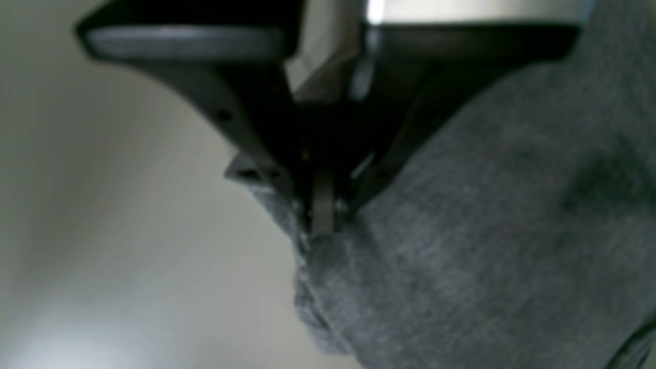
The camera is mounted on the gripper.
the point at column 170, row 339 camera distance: 11.6 centimetres
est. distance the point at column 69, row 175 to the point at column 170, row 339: 7.7 centimetres
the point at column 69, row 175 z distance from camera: 10.5 centimetres
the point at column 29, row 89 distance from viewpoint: 9.9 centimetres
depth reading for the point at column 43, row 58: 9.9 centimetres
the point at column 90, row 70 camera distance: 10.4 centimetres
